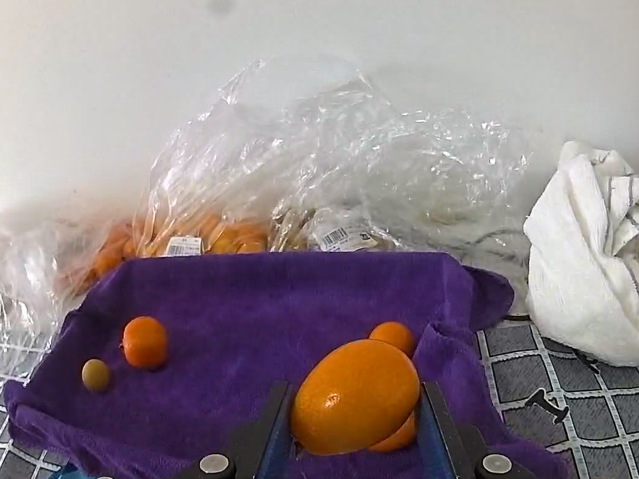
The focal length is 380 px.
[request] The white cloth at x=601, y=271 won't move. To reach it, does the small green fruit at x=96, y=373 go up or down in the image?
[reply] Up.
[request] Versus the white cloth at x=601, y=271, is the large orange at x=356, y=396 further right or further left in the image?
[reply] Left.
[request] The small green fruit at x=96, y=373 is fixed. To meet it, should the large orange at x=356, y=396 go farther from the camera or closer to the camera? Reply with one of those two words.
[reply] Farther.
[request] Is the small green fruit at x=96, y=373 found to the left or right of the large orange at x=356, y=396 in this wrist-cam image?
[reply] Left.
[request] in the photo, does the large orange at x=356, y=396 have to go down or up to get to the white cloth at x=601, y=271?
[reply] Up.
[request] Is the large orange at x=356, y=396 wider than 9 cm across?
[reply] No.
